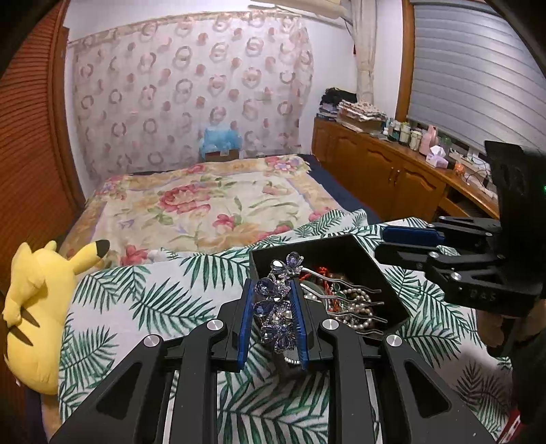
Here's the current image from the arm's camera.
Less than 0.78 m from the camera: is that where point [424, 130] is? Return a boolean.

False

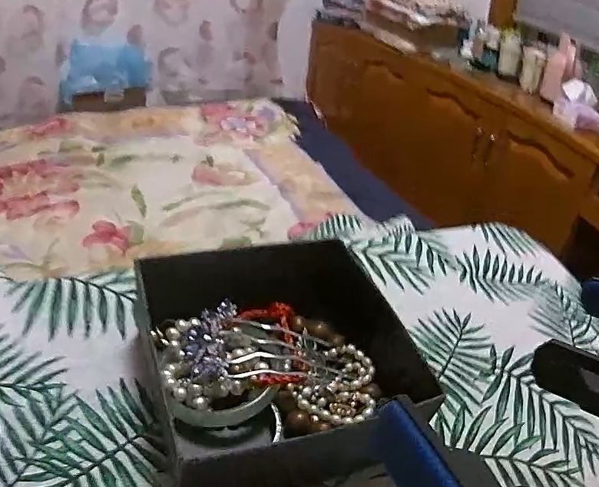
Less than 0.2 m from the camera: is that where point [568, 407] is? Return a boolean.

False

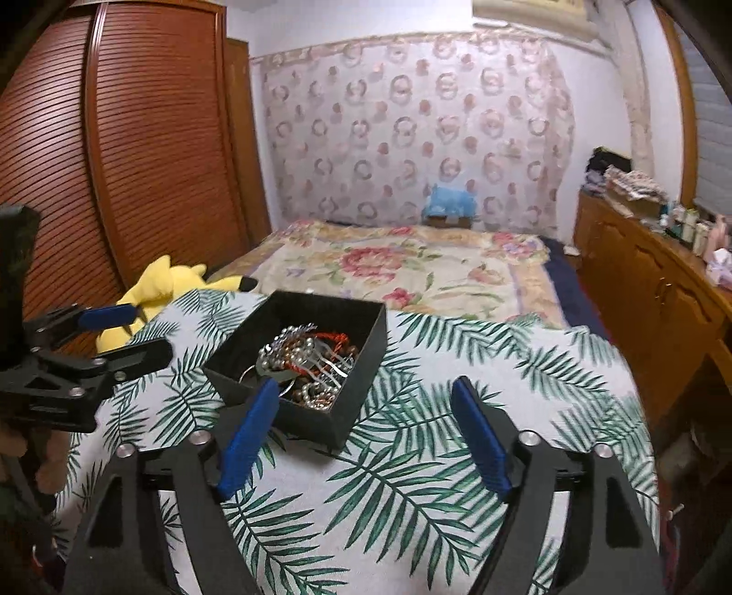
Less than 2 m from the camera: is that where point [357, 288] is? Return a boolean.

True

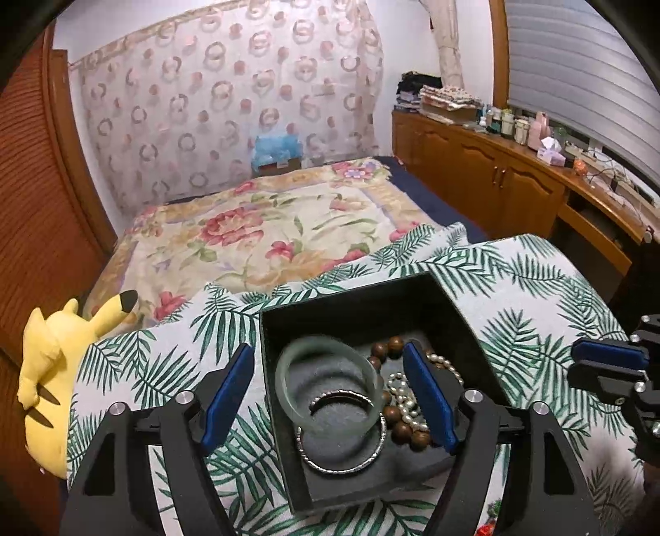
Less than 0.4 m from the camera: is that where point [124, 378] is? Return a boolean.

True

